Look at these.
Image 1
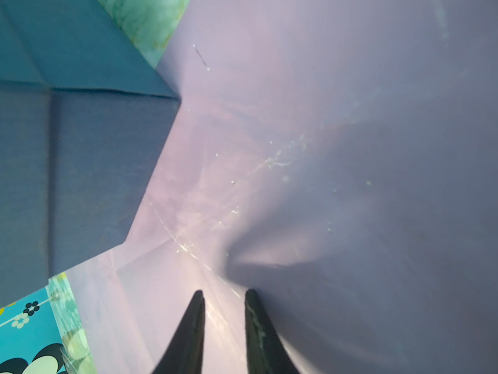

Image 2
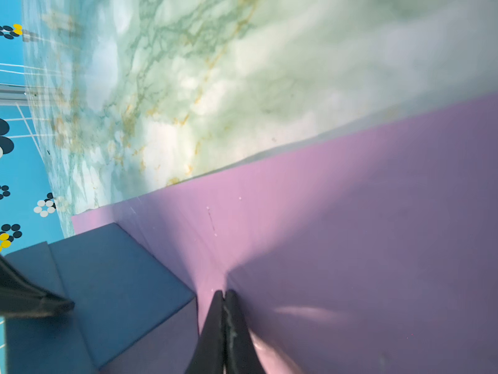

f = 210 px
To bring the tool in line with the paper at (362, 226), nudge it right.
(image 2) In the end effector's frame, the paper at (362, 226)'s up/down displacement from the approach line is 5.4 centimetres up.
